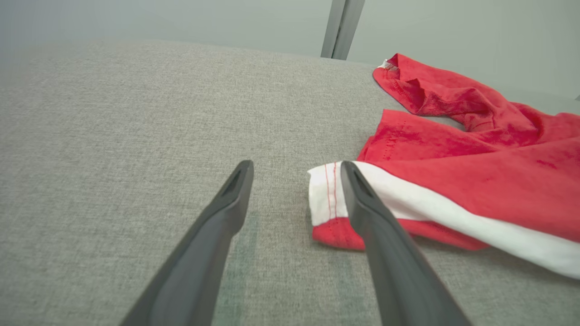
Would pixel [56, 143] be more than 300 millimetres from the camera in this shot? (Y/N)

N.

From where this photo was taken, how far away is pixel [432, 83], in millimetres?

About 226 millimetres.

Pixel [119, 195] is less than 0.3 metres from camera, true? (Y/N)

Y.

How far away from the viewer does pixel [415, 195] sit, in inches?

About 4.7 inches.

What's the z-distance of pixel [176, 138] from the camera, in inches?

About 6.3 inches.

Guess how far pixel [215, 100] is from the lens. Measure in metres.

About 0.197 metres.

